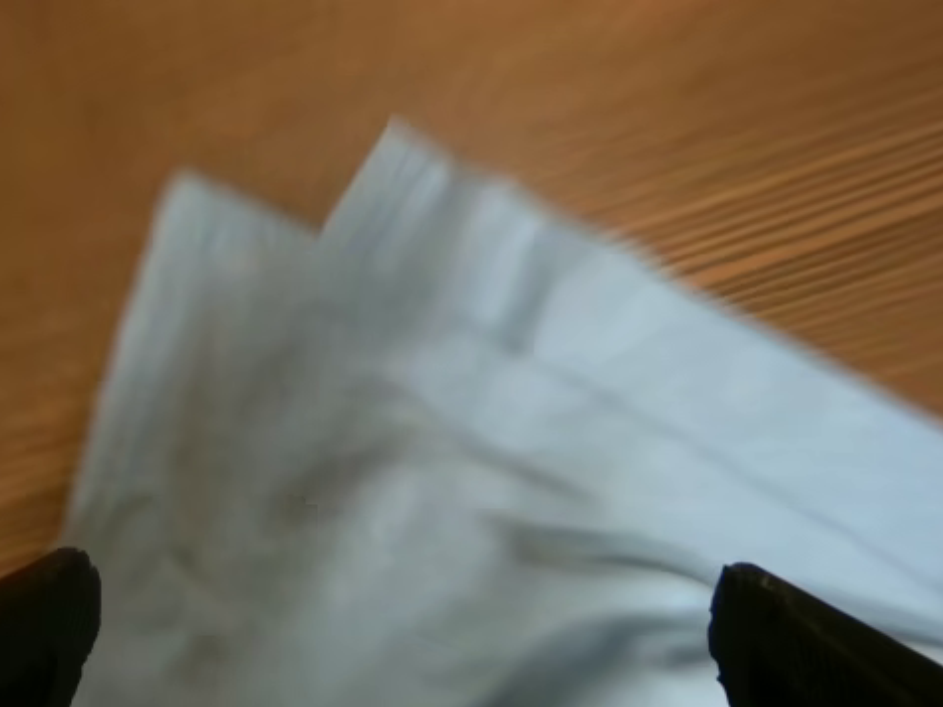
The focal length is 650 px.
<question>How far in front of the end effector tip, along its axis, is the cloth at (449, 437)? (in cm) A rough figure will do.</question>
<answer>9 cm</answer>
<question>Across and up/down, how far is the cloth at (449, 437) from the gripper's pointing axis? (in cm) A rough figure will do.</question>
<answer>right 1 cm, then down 3 cm</answer>
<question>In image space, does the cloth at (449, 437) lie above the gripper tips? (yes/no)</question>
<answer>yes</answer>
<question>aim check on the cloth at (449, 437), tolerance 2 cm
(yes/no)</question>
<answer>no</answer>
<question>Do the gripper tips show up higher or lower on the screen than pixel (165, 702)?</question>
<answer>higher</answer>
